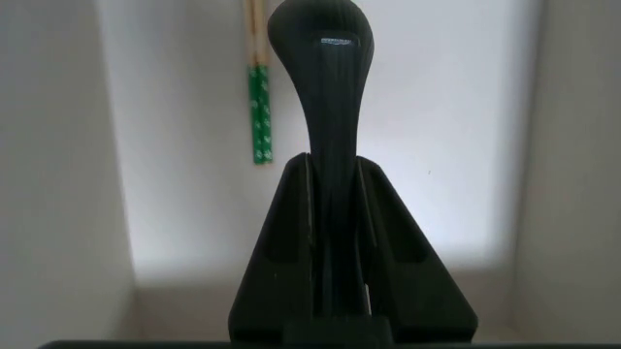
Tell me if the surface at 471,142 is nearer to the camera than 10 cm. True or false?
false
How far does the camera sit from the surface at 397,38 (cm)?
23.4
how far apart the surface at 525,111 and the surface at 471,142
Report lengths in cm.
4.9
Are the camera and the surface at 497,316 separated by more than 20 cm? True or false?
true
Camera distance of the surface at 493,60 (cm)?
23.6
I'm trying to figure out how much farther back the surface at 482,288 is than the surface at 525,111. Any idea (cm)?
4.6
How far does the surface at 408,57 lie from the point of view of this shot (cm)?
23.8
